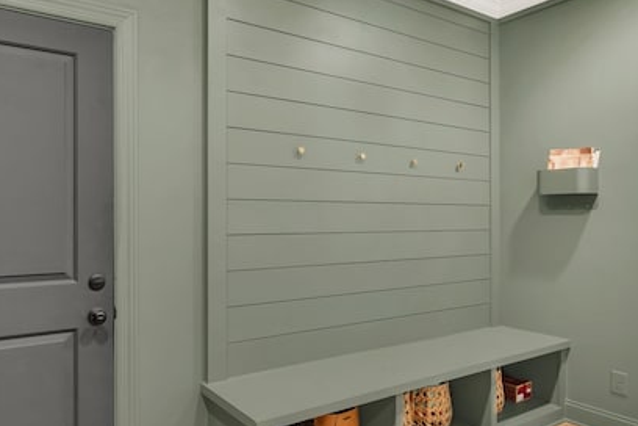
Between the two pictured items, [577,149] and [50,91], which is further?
[577,149]

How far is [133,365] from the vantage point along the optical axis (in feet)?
6.88

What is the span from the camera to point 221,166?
2.32m

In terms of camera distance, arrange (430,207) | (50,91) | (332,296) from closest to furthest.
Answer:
(50,91) < (332,296) < (430,207)

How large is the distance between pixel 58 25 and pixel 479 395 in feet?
9.23

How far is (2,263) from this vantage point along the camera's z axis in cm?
182

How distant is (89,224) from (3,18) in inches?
33.3

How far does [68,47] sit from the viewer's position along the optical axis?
1.97 meters

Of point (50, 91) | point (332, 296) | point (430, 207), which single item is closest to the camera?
point (50, 91)

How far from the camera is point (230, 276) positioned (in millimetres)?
2373

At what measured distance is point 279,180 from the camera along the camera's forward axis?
2.54m

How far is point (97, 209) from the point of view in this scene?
203cm

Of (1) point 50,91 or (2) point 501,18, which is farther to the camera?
(2) point 501,18

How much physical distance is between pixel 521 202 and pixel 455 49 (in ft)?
3.75

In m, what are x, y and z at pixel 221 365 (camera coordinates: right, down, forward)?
(-0.47, 0.73, 2.33)

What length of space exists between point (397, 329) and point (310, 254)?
83 centimetres

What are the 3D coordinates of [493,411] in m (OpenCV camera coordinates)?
(0.97, 1.11, 2.82)

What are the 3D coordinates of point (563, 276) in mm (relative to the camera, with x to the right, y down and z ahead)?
(1569, 410, 3273)

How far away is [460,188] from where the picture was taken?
11.2 feet

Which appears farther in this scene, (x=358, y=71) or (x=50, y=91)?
(x=358, y=71)

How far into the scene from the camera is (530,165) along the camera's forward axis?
345 centimetres

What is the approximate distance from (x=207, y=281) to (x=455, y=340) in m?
1.73

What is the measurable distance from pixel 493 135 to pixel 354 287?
5.30 ft
